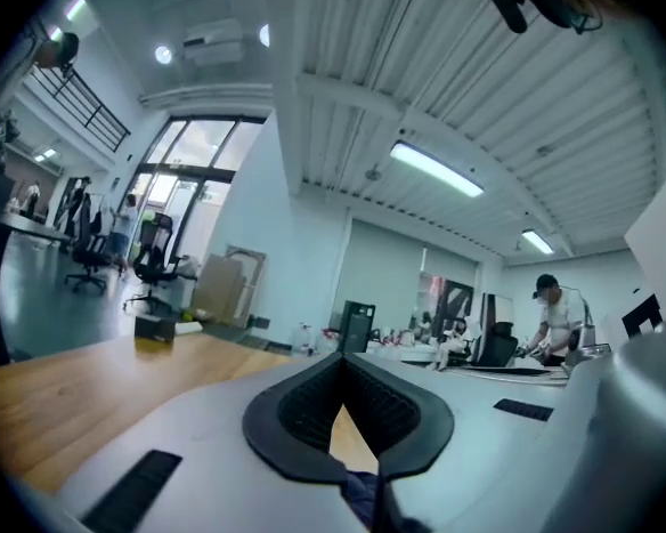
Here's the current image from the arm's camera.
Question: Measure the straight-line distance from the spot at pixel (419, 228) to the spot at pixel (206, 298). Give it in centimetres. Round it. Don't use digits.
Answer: Three hundred ninety-five centimetres.

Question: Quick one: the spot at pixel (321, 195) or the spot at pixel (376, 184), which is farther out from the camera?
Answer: The spot at pixel (321, 195).

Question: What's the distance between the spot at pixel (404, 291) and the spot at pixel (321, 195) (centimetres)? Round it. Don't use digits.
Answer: Two hundred forty-three centimetres.

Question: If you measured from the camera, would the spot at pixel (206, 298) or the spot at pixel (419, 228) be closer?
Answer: The spot at pixel (206, 298).

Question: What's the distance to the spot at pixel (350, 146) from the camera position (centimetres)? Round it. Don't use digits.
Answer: One hundred ninety-five centimetres.

